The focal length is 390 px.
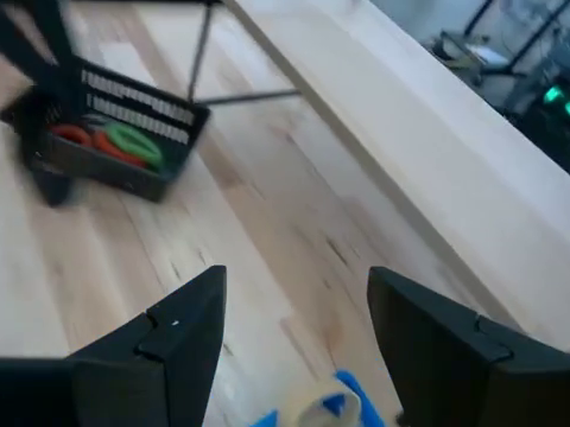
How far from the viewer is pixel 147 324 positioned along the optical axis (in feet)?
0.221

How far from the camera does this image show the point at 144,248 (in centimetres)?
33.0

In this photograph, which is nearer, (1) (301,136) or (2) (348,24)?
(2) (348,24)

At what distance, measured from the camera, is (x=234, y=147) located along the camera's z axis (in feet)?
1.471

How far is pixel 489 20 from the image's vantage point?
11.740ft

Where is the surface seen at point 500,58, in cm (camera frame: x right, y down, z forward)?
(178.2, -128.6, 329.9)

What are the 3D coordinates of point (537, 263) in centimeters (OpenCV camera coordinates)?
(16.4, 3.3, 26.0)

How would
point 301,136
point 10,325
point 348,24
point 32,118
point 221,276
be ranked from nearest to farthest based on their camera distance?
point 221,276 < point 10,325 < point 32,118 < point 348,24 < point 301,136

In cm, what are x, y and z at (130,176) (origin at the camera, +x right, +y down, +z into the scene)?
(-13.8, -3.3, 33.4)

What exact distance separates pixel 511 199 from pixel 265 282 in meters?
0.208

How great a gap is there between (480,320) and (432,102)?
0.321 m

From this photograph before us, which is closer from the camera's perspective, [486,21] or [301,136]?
[301,136]

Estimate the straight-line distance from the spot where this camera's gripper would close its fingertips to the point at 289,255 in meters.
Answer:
0.272

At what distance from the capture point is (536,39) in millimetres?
3419

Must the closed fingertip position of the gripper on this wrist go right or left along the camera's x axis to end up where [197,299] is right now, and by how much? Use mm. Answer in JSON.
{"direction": "left", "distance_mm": 22}

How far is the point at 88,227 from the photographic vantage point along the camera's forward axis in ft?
1.058

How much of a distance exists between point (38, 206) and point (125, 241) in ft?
0.260

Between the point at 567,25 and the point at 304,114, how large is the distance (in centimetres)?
376.0

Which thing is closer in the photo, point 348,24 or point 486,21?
point 348,24

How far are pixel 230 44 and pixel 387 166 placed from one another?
423mm

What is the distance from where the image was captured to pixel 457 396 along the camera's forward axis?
6.7 centimetres

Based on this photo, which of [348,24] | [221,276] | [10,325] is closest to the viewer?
[221,276]

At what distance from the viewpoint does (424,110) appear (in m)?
0.340

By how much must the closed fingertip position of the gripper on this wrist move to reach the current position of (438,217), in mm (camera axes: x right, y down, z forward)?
(95, -16, 146)

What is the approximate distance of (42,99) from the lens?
0.339m

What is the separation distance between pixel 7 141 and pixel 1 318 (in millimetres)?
178

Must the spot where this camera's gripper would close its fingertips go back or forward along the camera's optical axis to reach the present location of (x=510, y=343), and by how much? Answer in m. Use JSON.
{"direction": "back", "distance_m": 0.045}
